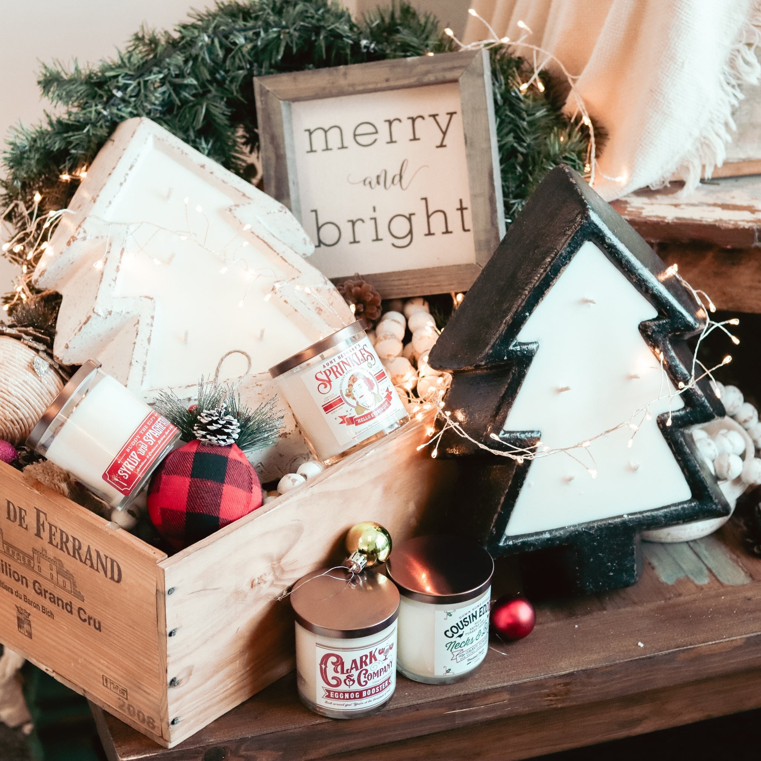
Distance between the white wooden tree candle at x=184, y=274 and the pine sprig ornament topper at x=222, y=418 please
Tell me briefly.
Around 0.194 m, point to point.
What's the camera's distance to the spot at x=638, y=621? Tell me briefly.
The camera is 0.931 m from the spot at x=638, y=621.
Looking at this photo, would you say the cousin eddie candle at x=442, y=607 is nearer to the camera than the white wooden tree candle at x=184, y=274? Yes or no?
yes
